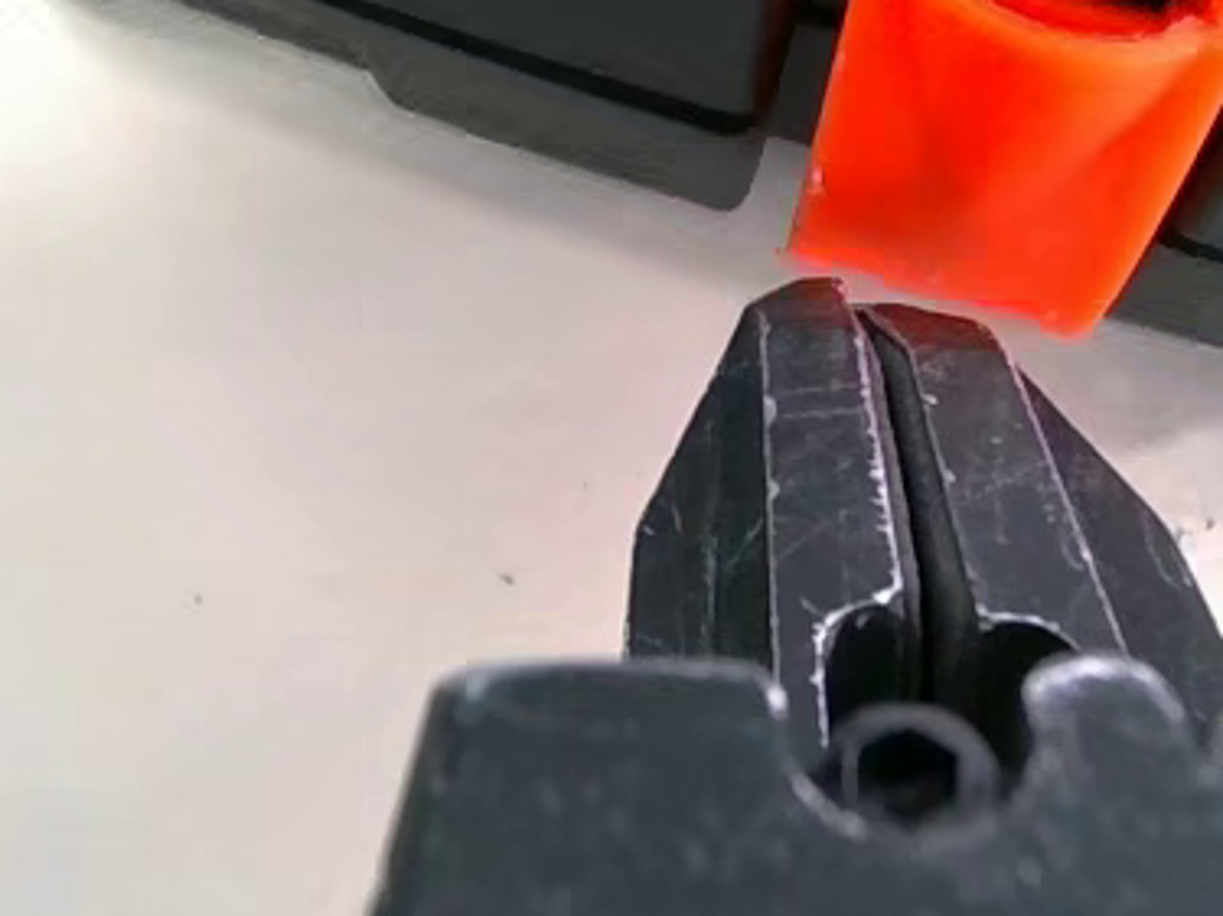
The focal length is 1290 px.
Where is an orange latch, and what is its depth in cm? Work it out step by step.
Pixel: (1015, 141)
Opposite edges: (833, 63), (1195, 161)
Size in the image = √((1195 − 833)² + (161 − 63)²) = 375 px
Physical size ≈ 2.7 cm
Distance from the camera = focal length × physical size ÷ size in the image = 1290 × 2.7 ÷ 375 = 9.3 cm
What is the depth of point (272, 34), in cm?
14.0
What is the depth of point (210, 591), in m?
0.121
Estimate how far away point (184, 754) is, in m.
0.116
